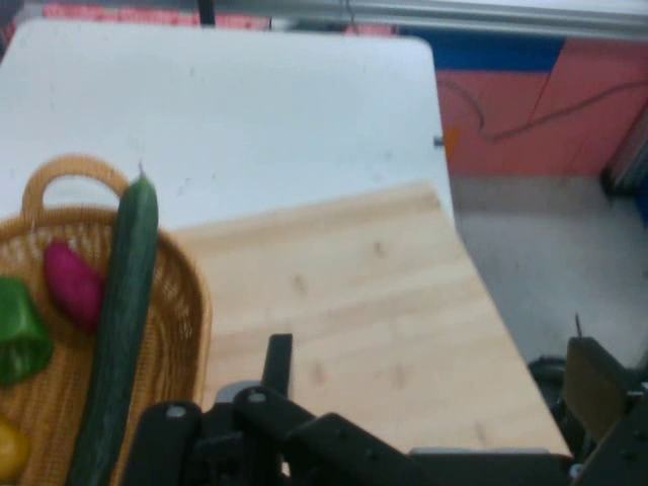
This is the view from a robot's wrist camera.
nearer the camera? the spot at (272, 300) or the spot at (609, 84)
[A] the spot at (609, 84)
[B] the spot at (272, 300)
B
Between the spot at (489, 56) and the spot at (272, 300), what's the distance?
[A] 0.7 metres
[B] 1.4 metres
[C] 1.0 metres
C
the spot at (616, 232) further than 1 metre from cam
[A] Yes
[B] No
A
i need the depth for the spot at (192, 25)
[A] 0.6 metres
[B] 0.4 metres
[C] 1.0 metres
C
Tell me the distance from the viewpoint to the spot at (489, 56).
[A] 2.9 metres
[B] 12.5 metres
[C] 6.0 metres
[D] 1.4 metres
D
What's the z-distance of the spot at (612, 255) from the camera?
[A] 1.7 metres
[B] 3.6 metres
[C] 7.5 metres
A
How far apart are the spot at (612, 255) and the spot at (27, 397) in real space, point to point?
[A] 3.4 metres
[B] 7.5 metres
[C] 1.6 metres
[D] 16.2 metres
C
